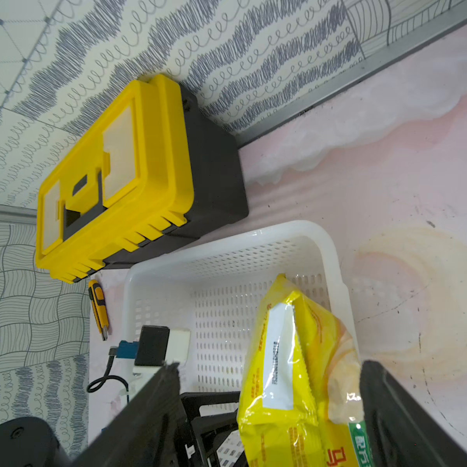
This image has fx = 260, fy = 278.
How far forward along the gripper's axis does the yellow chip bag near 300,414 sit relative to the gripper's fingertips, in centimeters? 3.0
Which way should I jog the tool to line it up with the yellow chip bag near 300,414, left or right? right
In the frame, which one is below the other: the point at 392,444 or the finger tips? the point at 392,444
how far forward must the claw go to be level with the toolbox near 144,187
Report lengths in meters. 0.202
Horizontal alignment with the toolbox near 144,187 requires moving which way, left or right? left
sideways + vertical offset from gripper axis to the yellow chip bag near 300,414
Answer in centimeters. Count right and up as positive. [1.9, -7.3]
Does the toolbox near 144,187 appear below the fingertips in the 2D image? no
